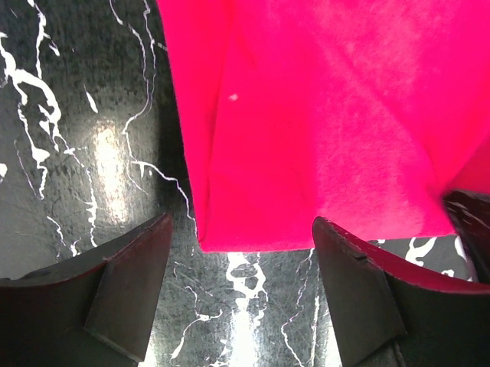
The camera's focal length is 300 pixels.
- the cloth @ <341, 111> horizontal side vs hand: Right
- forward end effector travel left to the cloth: 54 mm
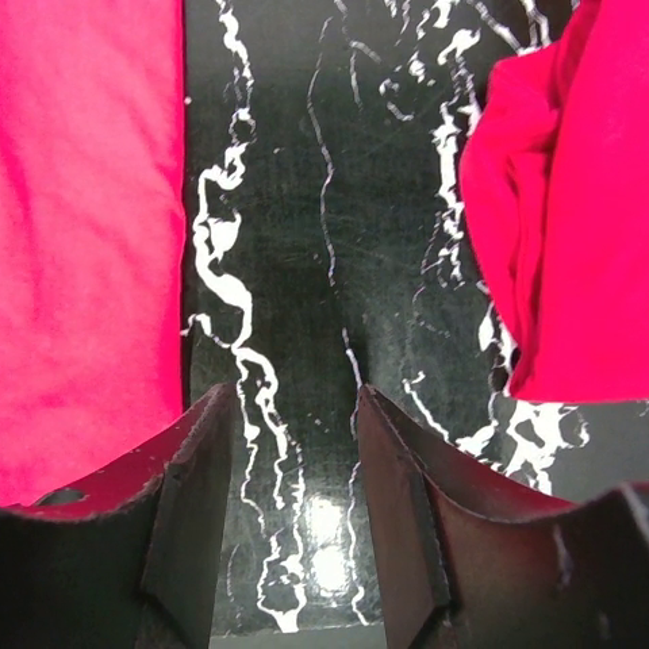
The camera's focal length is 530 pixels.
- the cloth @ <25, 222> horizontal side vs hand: Left
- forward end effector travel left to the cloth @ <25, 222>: 119 mm
